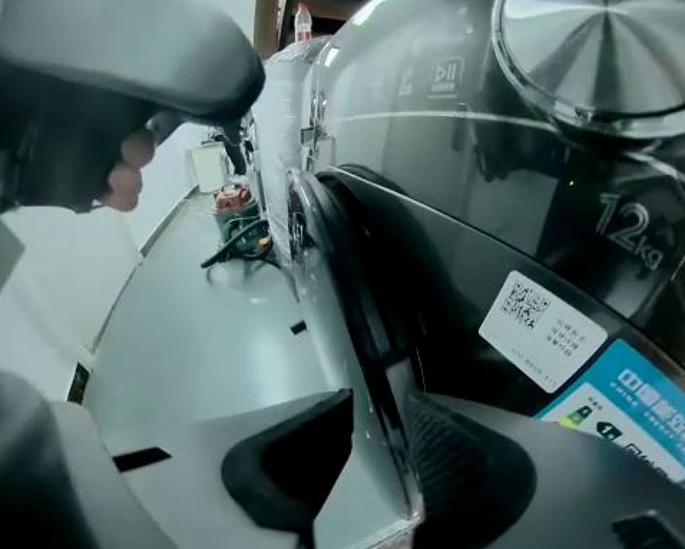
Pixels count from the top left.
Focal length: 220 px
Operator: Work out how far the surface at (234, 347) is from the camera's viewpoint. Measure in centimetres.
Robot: 89.7
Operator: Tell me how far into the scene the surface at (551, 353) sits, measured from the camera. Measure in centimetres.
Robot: 5.2
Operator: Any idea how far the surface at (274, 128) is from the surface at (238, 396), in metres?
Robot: 0.982
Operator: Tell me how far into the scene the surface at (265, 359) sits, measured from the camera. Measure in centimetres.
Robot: 84.1
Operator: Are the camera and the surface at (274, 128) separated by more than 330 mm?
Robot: yes
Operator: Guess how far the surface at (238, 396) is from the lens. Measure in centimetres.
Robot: 71.5
